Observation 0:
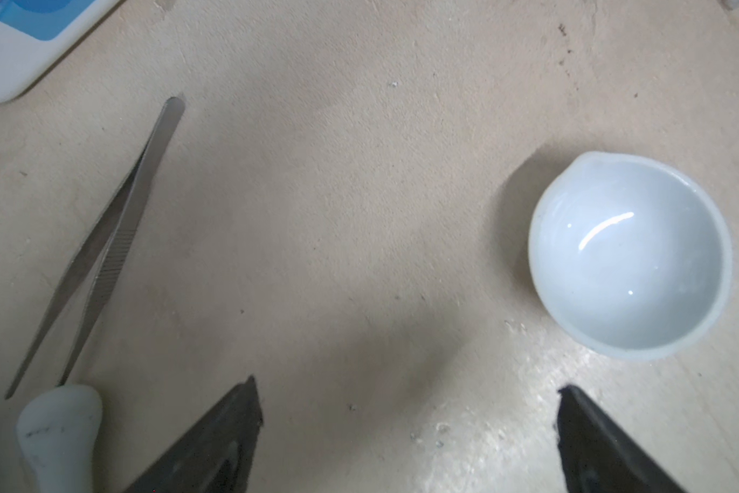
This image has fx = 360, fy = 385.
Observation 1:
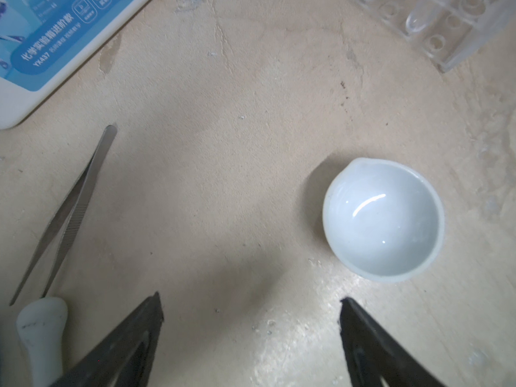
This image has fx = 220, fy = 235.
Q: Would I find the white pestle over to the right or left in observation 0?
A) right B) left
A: B
